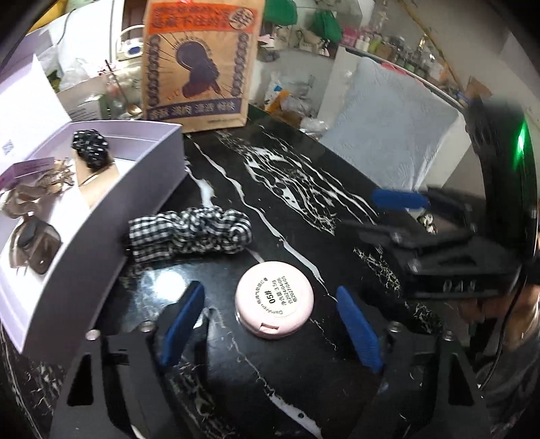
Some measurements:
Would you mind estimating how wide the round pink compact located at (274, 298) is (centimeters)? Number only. 4.9
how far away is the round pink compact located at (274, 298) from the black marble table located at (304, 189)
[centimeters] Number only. 13.9
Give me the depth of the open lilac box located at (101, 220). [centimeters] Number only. 10.2
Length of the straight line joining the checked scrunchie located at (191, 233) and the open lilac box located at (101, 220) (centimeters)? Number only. 6.5
